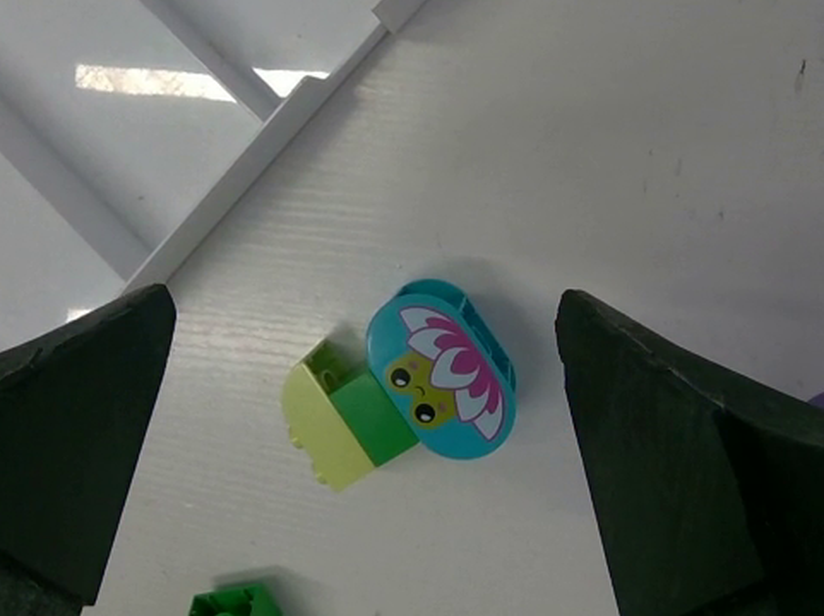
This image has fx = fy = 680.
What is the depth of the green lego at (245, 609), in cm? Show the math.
Actual size ~ 3.6 cm
Edges: (191, 609), (278, 609)
Apparent size = 278 - 191 = 87 px
Distance from the camera = focal length * actual size / apparent size = 680 * 3.6 / 87 = 28.1 cm
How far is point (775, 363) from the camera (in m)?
0.243
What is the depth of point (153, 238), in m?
0.278
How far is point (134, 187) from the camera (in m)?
0.278
